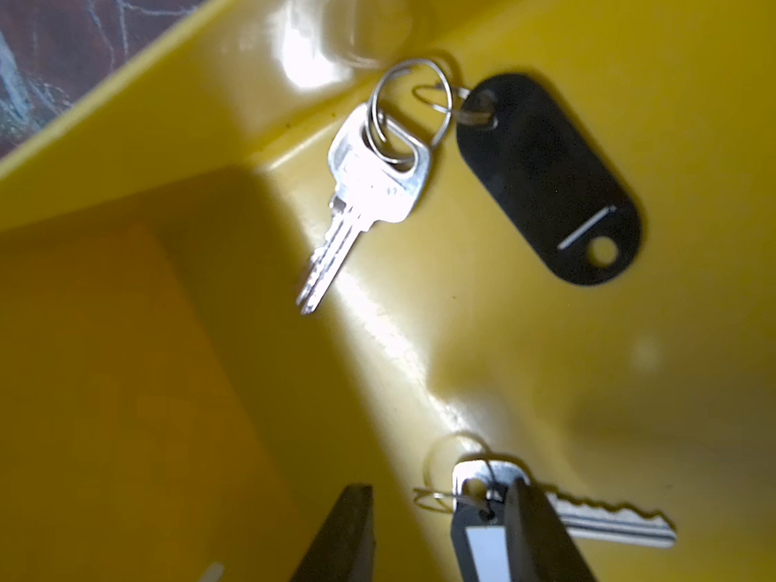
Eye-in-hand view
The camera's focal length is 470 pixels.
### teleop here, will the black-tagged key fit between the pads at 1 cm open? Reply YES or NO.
NO.

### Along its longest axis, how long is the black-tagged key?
~5.0 cm.

